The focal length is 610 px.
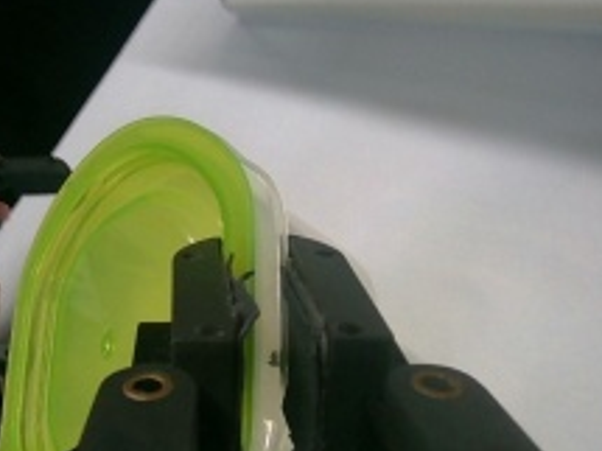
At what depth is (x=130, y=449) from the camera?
5.8cm

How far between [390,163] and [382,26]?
7.6 centimetres

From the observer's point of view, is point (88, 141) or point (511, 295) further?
point (88, 141)

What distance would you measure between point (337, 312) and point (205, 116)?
276 millimetres

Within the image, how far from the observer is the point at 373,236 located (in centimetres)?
22.6

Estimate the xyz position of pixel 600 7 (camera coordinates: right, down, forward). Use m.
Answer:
(0.085, -0.062, 0.194)

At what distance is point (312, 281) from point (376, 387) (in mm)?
21

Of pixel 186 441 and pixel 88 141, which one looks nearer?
pixel 186 441

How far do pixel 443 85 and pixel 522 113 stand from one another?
3.7 centimetres

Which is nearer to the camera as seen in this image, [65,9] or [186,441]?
[186,441]

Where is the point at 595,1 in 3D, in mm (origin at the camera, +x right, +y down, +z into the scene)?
(84, -65, 195)

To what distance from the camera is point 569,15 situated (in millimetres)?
205

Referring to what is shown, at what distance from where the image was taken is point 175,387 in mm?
69

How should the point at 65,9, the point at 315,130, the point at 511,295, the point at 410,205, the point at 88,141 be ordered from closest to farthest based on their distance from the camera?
1. the point at 511,295
2. the point at 410,205
3. the point at 315,130
4. the point at 88,141
5. the point at 65,9

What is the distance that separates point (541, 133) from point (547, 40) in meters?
0.04

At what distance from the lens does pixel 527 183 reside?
198 mm

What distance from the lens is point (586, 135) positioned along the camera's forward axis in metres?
0.19

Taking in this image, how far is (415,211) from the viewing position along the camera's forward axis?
0.22 meters

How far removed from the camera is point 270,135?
0.967 ft

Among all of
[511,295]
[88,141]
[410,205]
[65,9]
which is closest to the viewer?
[511,295]

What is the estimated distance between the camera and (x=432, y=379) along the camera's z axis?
75 mm

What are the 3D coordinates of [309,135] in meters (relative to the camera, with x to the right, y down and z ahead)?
(0.003, -0.039, 0.275)

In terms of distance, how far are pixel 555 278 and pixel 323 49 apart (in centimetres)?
16.7
